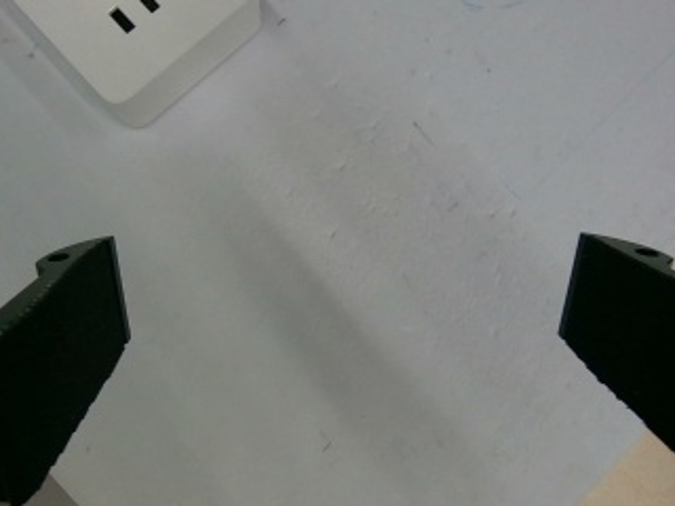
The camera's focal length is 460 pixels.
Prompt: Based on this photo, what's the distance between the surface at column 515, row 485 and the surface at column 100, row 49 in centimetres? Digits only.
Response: 27.1

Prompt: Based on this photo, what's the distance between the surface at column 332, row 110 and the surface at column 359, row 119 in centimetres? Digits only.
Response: 1.4

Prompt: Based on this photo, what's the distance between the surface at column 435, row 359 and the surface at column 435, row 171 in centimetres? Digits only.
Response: 9.1

